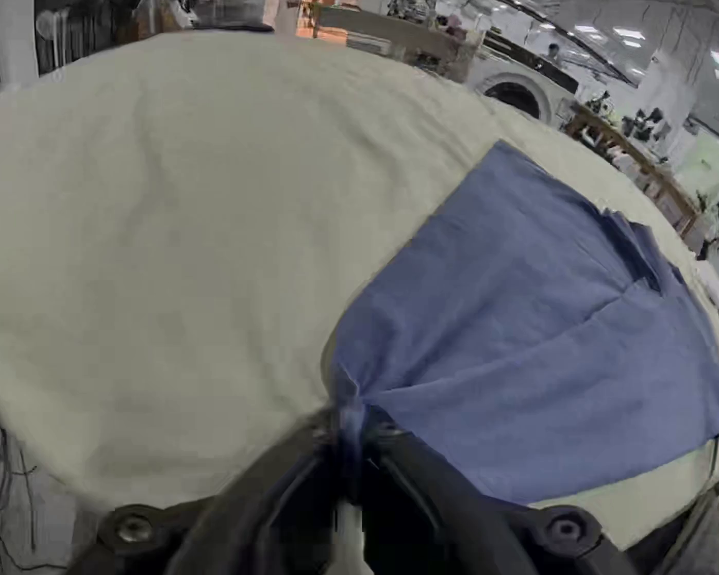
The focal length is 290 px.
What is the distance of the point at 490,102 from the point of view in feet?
2.194

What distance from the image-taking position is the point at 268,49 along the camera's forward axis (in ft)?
1.506

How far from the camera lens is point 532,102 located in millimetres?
1181

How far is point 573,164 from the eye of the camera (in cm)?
53.8

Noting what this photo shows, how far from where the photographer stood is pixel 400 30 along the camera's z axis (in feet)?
3.632

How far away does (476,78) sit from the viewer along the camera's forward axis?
45.96 inches

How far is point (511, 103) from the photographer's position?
1236 millimetres

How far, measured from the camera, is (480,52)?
105.7 centimetres

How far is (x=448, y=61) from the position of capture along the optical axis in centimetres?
125.6
